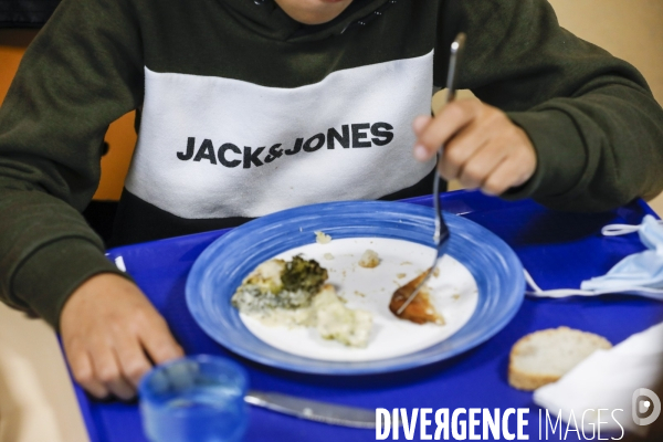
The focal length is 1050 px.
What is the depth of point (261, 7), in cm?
87.7
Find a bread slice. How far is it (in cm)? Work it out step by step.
Pixel: (549, 356)
Opposite edges: (508, 372), (601, 336)
Apparent size = √((601 - 508)² + (372 - 336)²) = 100 px
Real size ≈ 6.6 cm
Depth = focal length · real size / apparent size = 1050 · 6.6 / 100 = 69.3 cm
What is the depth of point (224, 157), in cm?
92.4
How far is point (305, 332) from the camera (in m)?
0.724
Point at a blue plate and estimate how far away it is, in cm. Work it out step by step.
Pixel: (353, 224)
Opposite edges: (187, 281), (522, 274)
Apparent size = √((522 - 187)² + (281 - 274)²) = 335 px
Real size ≈ 24.9 cm
Depth = focal length · real size / apparent size = 1050 · 24.9 / 335 = 78.0 cm
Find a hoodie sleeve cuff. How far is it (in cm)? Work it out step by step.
Pixel: (59, 274)
Opposite edges: (20, 297), (101, 250)
Apparent size = √((101 - 20)² + (297 - 250)²) = 94 px
Real size ≈ 6.6 cm
Depth = focal length · real size / apparent size = 1050 · 6.6 / 94 = 73.7 cm
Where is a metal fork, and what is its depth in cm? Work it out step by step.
Pixel: (440, 220)
Opposite edges: (398, 315), (462, 32)
Apparent size = √((462 - 398)² + (315 - 32)²) = 290 px
Real size ≈ 20.9 cm
Depth = focal length · real size / apparent size = 1050 · 20.9 / 290 = 75.7 cm
